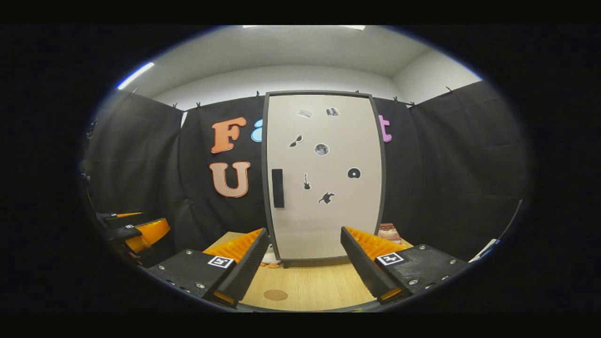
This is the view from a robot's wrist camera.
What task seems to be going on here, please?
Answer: The gripper seems to be approaching a closed door, perhaps to open it.
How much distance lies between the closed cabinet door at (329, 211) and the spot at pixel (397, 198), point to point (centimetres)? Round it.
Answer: About 91 centimetres, straight-line.
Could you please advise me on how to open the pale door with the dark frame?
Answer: Grip the black handle on its left side and pull gently, keeping the area in front of it clear.
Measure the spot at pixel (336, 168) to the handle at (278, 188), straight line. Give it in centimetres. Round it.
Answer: Close to 19 centimetres.
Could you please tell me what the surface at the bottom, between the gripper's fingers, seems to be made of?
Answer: It seems to be made of light-coloured wood, or something with a wood-like finish.
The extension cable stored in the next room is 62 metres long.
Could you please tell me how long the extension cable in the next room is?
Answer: 62 metres.
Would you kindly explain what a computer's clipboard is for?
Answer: It temporarily holds copied or cut content so that it can be pasted elsewhere.
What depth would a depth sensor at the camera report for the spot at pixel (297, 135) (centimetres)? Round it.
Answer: It's about 43 centimetres away.
